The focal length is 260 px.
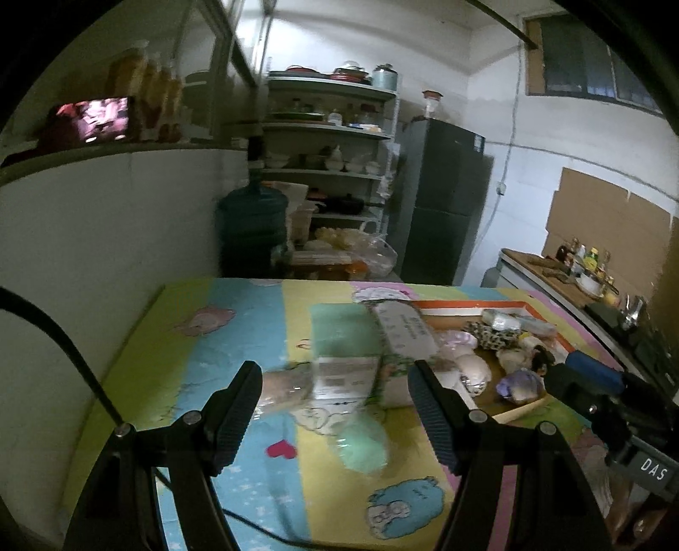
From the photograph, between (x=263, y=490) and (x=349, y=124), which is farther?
(x=349, y=124)

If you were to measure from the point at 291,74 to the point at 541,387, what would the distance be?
211.8 cm

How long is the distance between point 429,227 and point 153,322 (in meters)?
2.009

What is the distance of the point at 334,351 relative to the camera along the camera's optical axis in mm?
236

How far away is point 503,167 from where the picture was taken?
5.396 ft

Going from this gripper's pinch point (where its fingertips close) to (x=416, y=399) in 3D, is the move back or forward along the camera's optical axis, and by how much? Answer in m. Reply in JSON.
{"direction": "back", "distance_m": 0.027}

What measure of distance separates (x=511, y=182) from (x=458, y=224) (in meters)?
0.612

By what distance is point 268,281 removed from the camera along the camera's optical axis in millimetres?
473

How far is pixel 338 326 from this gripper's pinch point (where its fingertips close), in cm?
13.6

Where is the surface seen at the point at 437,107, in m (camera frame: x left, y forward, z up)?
(-0.879, 1.716, 1.658)

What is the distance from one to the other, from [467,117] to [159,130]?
8.956ft

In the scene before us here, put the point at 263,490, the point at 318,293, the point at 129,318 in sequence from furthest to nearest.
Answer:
the point at 318,293
the point at 129,318
the point at 263,490

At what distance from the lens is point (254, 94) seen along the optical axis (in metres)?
1.518

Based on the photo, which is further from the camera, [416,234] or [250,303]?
[416,234]

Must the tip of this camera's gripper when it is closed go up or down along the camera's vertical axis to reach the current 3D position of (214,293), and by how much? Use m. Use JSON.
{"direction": "up", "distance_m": 0.038}

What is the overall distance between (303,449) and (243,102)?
2.009 metres

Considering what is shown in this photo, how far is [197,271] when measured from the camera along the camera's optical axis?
654mm

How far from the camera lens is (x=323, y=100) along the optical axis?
5.681 feet

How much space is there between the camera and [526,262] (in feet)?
3.469

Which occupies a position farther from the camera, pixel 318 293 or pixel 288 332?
pixel 318 293

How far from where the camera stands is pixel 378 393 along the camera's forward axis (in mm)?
254

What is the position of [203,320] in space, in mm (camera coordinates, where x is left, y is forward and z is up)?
(201, 353, -37)

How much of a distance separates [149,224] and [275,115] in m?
1.658

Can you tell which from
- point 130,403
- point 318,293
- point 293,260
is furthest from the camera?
point 293,260

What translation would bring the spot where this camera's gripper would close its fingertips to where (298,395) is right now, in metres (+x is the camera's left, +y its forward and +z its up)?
(0.036, 0.097, -0.058)

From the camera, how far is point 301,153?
1.868 m

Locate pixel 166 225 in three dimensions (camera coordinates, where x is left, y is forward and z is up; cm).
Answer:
(35.0, 43.7, 14.4)
